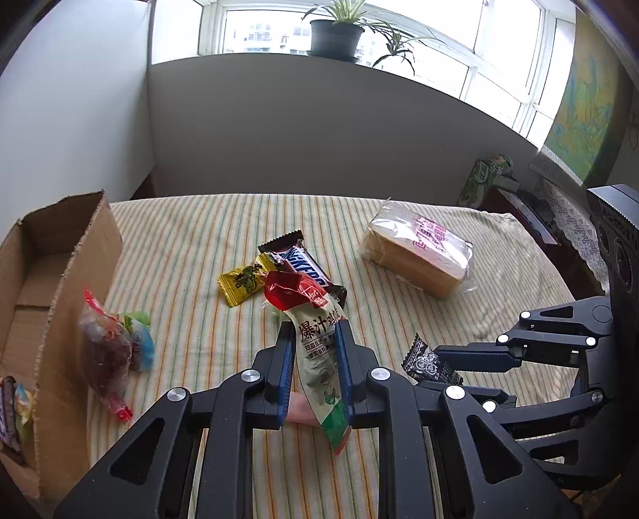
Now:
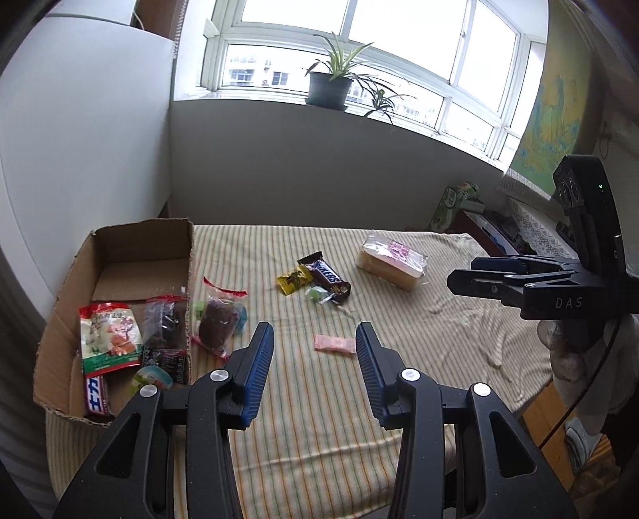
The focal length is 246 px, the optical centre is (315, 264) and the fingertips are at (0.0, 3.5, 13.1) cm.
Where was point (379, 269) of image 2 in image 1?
[398, 262]
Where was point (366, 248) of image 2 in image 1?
[377, 226]
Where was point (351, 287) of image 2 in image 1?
[347, 294]
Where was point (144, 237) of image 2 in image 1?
[63, 221]
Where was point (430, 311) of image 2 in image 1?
[474, 334]
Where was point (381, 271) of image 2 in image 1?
[401, 266]
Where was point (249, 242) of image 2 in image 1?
[197, 219]
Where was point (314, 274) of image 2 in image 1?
[282, 270]
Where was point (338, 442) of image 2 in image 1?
out of view
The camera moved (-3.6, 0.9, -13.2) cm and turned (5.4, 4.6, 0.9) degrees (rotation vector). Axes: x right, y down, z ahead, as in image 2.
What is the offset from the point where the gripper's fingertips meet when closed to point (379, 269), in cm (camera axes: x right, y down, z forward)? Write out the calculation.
Same point in image 1: (398, 262)
Lens distortion: small
Without the rotation = (398, 262) rotated by (-5.4, -4.6, -0.9) degrees = (377, 284)
Parallax in y = 284 - 269 = 15 px
Pixels from centre = 284 - 264 = 20 px
Depth = (focal length * move down - pixels from centre * move ahead) / parallax = (246 * 0.9 - 20 * (-13.2)) / 15 = (221.4 - (-264)) / 15 = 485.4 / 15 = 32.4 cm
Right of the camera ≈ 8.7 cm
Down from the camera ≈ 0.6 cm
Offset = (right, down, depth) - fingertips = (8.7, 0.6, 32.4) - (0.0, 3.5, 13.1) = (8.7, -2.9, 19.3) cm
Between the fingers? no
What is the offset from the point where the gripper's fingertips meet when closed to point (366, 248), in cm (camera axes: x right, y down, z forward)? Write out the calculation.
Same point in image 1: (377, 226)
Lens distortion: small
Without the rotation = (377, 226) rotated by (-5.4, -4.6, -0.9) degrees = (355, 249)
Parallax in x = 355 - 366 = -11 px
Pixels from centre = 355 - 315 = 40 px
Depth = (focal length * move right - pixels from centre * move ahead) / parallax = (246 * (-3.6) - 40 * (-13.2)) / (-11) = (-885.6 - (-528)) / (-11) = -357.6 / (-11) = 32.5 cm
Right of the camera ≈ 6.9 cm
Down from the camera ≈ -2.2 cm
Offset = (right, down, depth) - fingertips = (6.9, -2.2, 32.5) - (0.0, 3.5, 13.1) = (6.9, -5.7, 19.4) cm
Between the fingers? no
